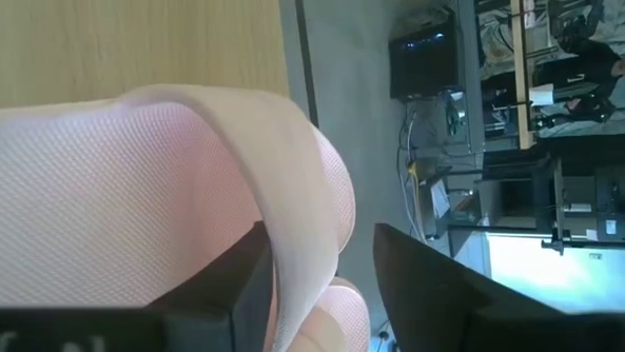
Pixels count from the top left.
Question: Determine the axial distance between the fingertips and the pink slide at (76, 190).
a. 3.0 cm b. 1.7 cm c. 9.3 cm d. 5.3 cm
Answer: b. 1.7 cm

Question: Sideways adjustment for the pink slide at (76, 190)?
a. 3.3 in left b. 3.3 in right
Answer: a. 3.3 in left

